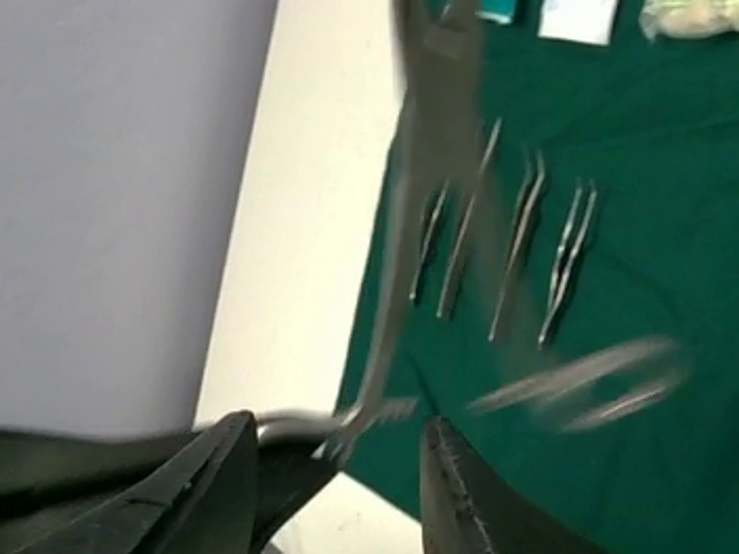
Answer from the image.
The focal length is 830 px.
Who's farther from the camera here, the spot at pixel (357, 198) or the spot at pixel (244, 49)?
Answer:
The spot at pixel (244, 49)
depth of the spot at pixel (137, 124)
Answer:
76.9 centimetres
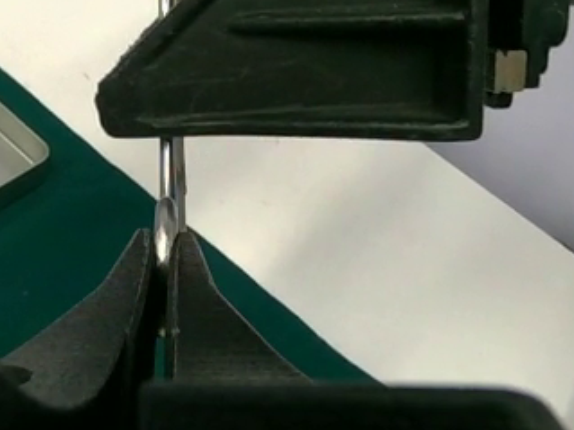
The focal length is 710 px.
Who's farther from the camera here, the spot at pixel (450, 155) or the spot at pixel (31, 157)?
Answer:
The spot at pixel (450, 155)
depth of the spot at pixel (60, 362)
Answer:
7.8 centimetres
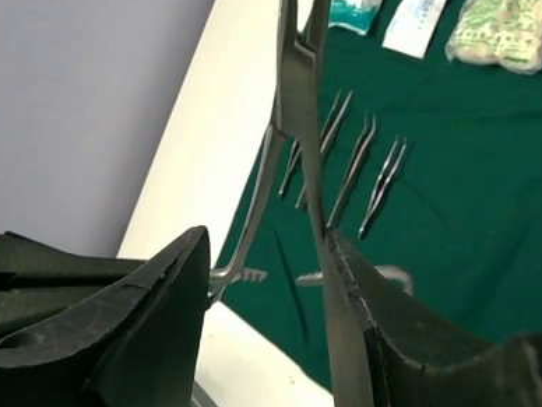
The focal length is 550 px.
Who's farther from the camera here, the spot at pixel (150, 291) or the spot at pixel (59, 58)?
Answer:
The spot at pixel (59, 58)
depth of the spot at pixel (206, 167)
Answer:
71.1 centimetres
